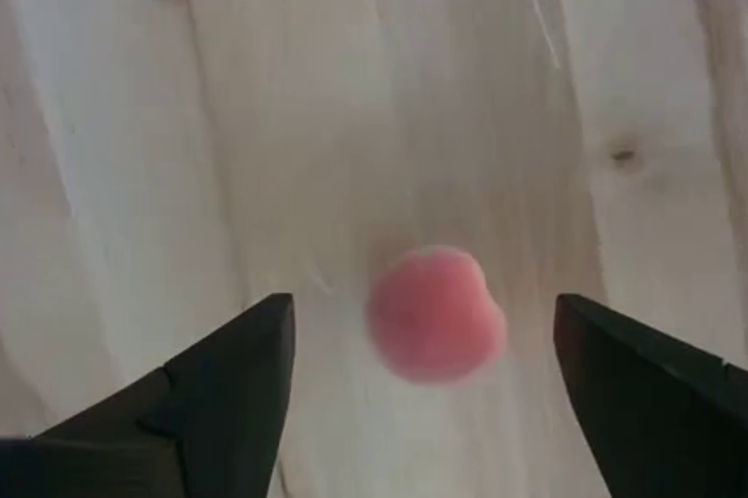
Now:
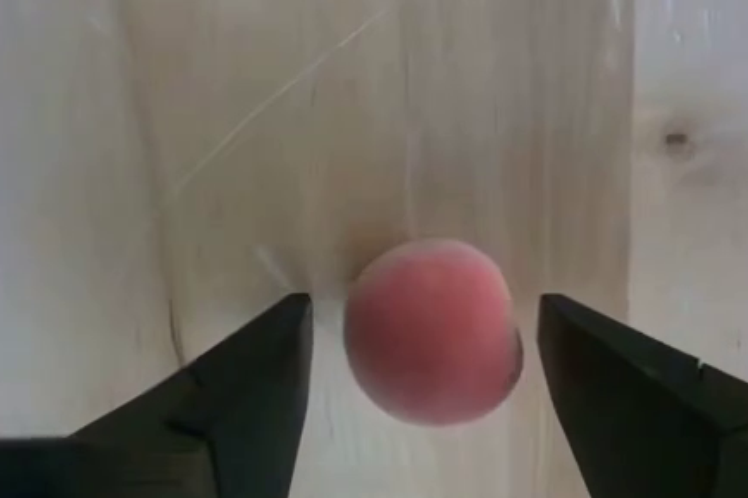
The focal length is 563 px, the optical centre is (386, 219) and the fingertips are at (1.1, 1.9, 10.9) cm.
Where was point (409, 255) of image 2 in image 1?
[409, 258]
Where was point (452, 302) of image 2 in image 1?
[441, 291]
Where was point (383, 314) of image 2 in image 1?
[389, 303]
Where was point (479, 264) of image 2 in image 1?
[464, 260]
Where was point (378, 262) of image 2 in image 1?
[389, 266]
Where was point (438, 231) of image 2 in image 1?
[436, 241]
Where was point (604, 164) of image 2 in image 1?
[565, 181]
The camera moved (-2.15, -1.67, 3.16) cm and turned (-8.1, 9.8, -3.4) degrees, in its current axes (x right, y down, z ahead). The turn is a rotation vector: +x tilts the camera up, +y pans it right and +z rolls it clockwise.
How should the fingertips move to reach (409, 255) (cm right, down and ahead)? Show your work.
Match in image 1: (409, 258)
Lens distortion: small
With the camera's turn undone = (409, 258) rotated by (8.1, -9.8, 3.4) degrees = (312, 177)
Shift in x = 312 − 409 = -97 px
Pixels from centre = 312 − 386 = -74 px
Depth = (focal length × move right − pixels from centre × move ahead) ÷ shift = (563 × (-2.15) − (-74) × 3.16) ÷ (-97) = (-1210.45 − (-233.84)) ÷ (-97) = -976.61 ÷ (-97) = 10.1 cm
Right of the camera = (x − centre x) × depth ÷ focal length = (409 − 386) × 10.1 ÷ 563 = 0.4 cm
Down from the camera = (y − centre y) × depth ÷ focal length = (255 − 219) × 10.1 ÷ 563 = 0.6 cm
From the fingertips = (right, down, depth) − fingertips = (0.4, 0.6, 10.1) − (1.1, 1.9, 10.9) = (-0.7, -1.3, -0.8) cm
If I closed now, would that point be between the fingertips? maybe
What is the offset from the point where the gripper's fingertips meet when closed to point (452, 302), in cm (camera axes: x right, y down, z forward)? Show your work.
Match in image 1: (441, 291)
Lens distortion: small
With the camera's turn undone = (441, 291) rotated by (8.1, -9.8, 3.4) degrees = (342, 211)
Shift in x = 342 − 452 = -110 px
Pixels from centre = 342 − 386 = -44 px
Depth = (focal length × move right − pixels from centre × move ahead) ÷ shift = (563 × (-2.15) − (-44) × 3.16) ÷ (-110) = (-1210.45 − (-139.04)) ÷ (-110) = -1071.41 ÷ (-110) = 9.7 cm
Right of the camera = (x − centre x) × depth ÷ focal length = (452 − 386) × 9.7 ÷ 563 = 1.1 cm
Down from the camera = (y − centre y) × depth ÷ focal length = (302 − 219) × 9.7 ÷ 563 = 1.4 cm
From the fingertips = (right, down, depth) − fingertips = (1.1, 1.4, 9.7) − (1.1, 1.9, 10.9) = (0.0, -0.5, -1.2) cm
If I closed now, would that point be between the fingertips? yes
